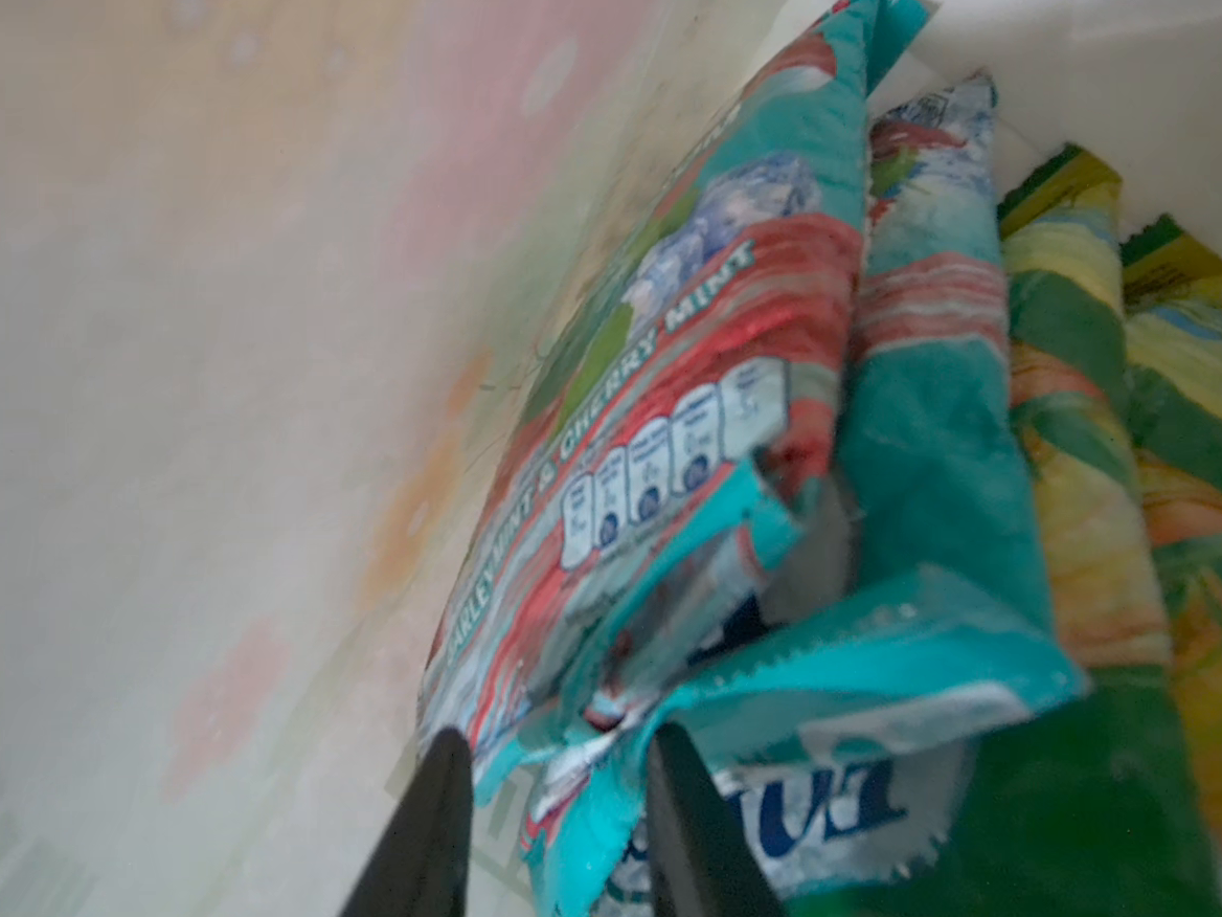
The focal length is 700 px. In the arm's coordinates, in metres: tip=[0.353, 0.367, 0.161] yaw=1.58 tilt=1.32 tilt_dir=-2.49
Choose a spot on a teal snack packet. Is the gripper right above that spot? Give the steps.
Teal snack packet: at (670, 350)
Where the gripper would land: (568, 765)
Offset right in the picture ~ 0.015 m
Offset up in the picture ~ 0.053 m
Picture right, in the arm's axes = (cos(yaw), sin(yaw)) = (cos(1.58), sin(1.58)) = (-0.009, 1.000)
Picture up, in the arm's axes = (-sin(yaw), cos(yaw)) = (-1.000, -0.009)
Move = offset right * picture right + offset up * picture up = 0.015 * (-0.009, 1.000) + 0.053 * (-1.000, -0.009) = (-0.053, 0.015) m
New position = tip + move = (0.353, 0.367) + (-0.053, 0.015) = (0.300, 0.382) m
Length of the move = sqrt((-0.053)**2 + 0.015**2) = 0.055 m
Lined up (within 0.02 m)? 0.055 >= 0.02, so no
